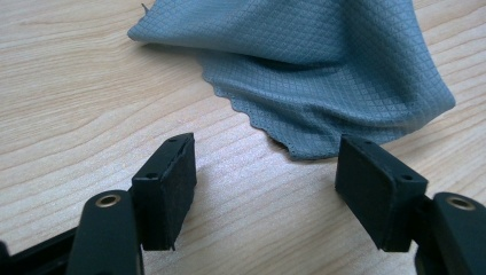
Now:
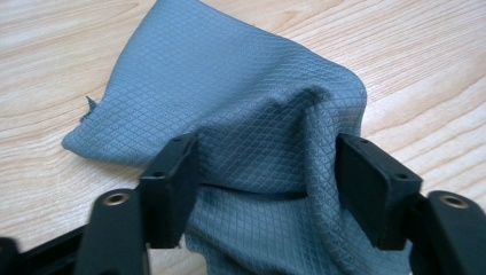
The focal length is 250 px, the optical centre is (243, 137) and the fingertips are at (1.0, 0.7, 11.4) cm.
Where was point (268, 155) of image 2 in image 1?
[307, 26]
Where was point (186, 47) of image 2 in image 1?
out of view
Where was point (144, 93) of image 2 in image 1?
out of view
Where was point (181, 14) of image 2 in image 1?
out of view
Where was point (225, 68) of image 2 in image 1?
out of view
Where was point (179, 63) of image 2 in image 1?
out of view
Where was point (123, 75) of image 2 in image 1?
out of view
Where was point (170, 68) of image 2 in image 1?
out of view
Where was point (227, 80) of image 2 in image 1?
out of view
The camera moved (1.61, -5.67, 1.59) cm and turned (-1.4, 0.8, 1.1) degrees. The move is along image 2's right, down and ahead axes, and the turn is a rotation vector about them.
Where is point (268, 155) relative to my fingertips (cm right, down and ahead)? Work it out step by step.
Match in image 1: (307, 26)
Lens distortion: small
With the camera's turn undone = (307, 26) rotated by (1.4, -0.8, -1.1) degrees = (302, 18)
Disparity in y = 18 - 155 = -137 px
Pixels from centre = 18 - 137 = -119 px
Depth = (focal length * move down - pixels from centre * move ahead) / disparity = (250 * (-5.67) - (-119) * 1.59) / (-137) = (-1417.5 - (-189.21)) / (-137) = -1228.29 / (-137) = 9.0 cm
Right of the camera = (x - centre x) * depth / focal length = (268 - 243) * 9.0 / 250 = 0.9 cm
Down from the camera = (y - centre y) * depth / focal length = (155 - 137) * 9.0 / 250 = 0.6 cm
From the fingertips = (right, down, depth) - fingertips = (0.9, 0.6, 9.0) - (1.0, 0.7, 11.4) = (-0.1, -0.1, -2.4) cm
Between the fingers? yes
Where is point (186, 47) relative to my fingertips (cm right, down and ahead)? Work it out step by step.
Match in image 1: out of view, so can't triangulate
Depth ~ 14.3 cm
Right of the camera = (x - centre x) * depth / focal length = (186 - 243) * 14.3 / 250 = -3.3 cm
Down from the camera = (y - centre y) * depth / focal length = (47 - 137) * 14.3 / 250 = -5.1 cm
From the fingertips = (right, down, depth) - fingertips = (-3.3, -5.1, 14.3) - (1.0, 0.7, 11.4) = (-4.3, -5.8, 2.9) cm
Between the fingers? no
